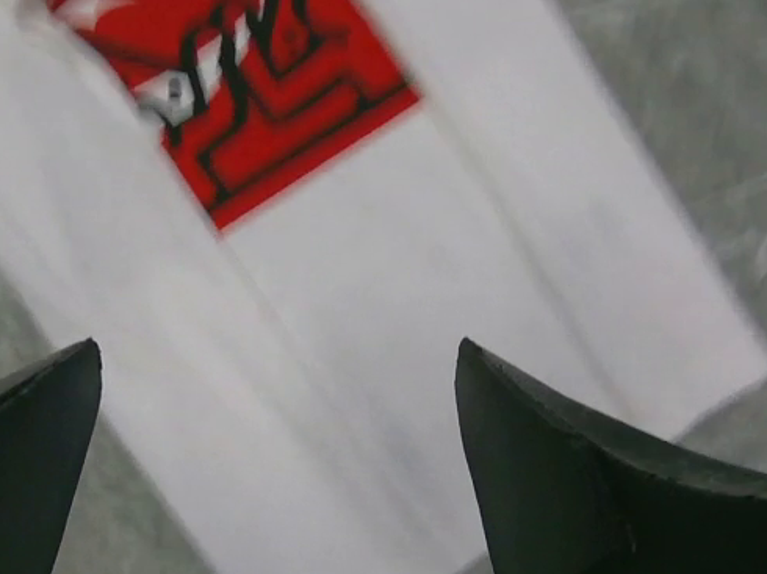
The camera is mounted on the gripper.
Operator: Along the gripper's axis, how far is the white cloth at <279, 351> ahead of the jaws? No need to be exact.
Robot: 4 inches
